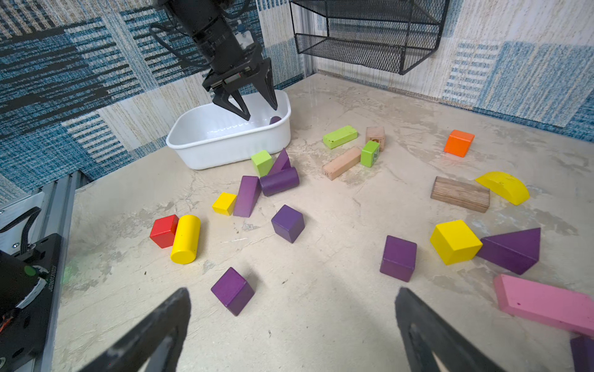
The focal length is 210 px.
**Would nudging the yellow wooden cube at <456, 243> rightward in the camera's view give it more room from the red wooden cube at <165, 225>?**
Yes

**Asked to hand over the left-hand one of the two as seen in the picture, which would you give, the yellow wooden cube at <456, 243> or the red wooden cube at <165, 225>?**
The red wooden cube

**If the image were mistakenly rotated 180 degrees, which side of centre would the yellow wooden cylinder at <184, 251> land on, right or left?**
Right

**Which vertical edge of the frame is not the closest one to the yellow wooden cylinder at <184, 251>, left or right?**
Right

